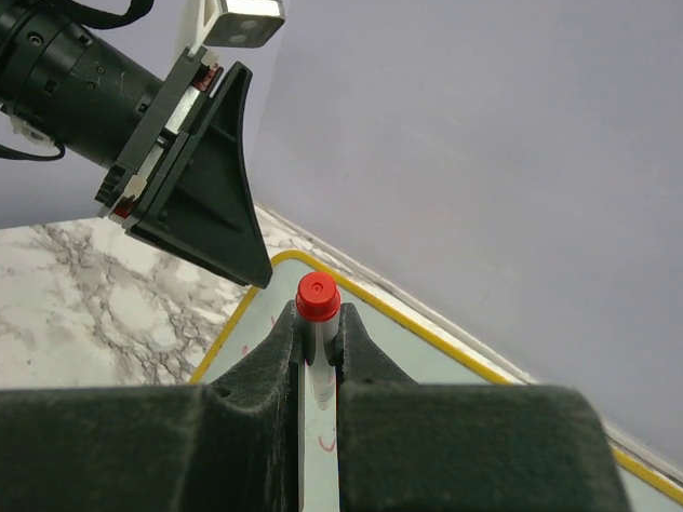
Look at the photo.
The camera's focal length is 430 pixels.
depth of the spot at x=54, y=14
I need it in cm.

about 19.4 cm

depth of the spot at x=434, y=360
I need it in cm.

about 22.9 cm

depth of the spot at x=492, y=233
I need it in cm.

about 62.7 cm

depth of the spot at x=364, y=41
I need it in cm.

about 67.7 cm

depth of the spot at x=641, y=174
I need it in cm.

about 51.6 cm

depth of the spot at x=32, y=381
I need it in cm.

about 34.6 cm

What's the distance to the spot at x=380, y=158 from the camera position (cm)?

about 70.0 cm

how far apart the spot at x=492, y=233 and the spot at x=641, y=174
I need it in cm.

about 19.6 cm

